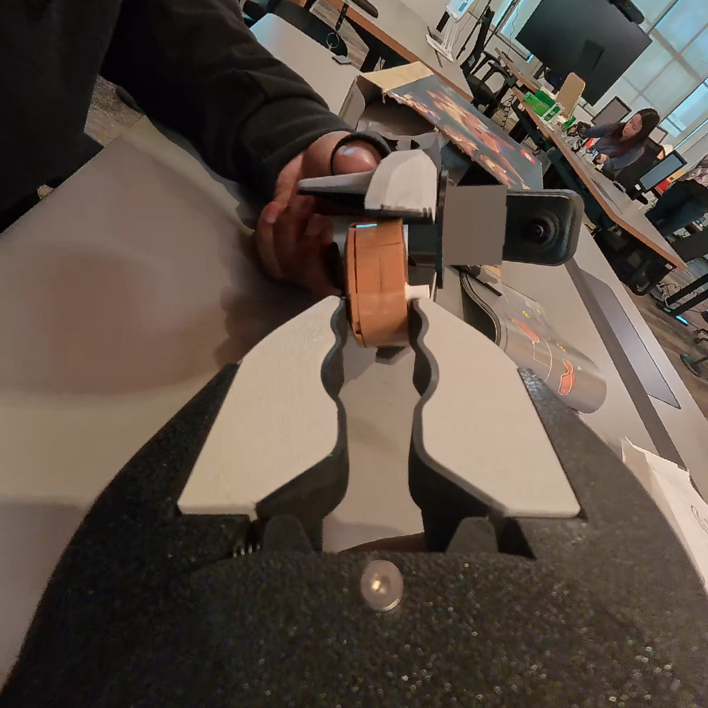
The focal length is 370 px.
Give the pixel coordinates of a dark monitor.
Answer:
(584, 31)

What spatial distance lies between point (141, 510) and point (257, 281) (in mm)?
205

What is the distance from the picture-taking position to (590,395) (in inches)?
12.68

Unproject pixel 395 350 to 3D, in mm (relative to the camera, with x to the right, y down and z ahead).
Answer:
(17, -2, 143)

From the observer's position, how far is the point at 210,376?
0.671 ft

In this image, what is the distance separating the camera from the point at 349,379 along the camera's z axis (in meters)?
0.246

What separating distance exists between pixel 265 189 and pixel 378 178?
18.3cm

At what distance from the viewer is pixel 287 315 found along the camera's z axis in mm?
251

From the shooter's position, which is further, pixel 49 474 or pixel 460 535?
pixel 49 474

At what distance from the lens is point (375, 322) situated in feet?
0.406

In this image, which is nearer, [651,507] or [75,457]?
[651,507]

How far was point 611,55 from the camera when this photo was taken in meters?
4.109

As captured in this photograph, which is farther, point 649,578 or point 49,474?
point 49,474

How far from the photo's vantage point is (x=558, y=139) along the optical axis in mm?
2573

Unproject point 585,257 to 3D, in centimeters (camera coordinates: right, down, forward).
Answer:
(44.8, -18.9, 66.9)

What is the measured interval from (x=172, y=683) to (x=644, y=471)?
15.25 inches

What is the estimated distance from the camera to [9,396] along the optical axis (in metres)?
0.162

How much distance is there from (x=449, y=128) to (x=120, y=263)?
0.384m

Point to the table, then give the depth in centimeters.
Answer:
(105, 270), 20.9 centimeters
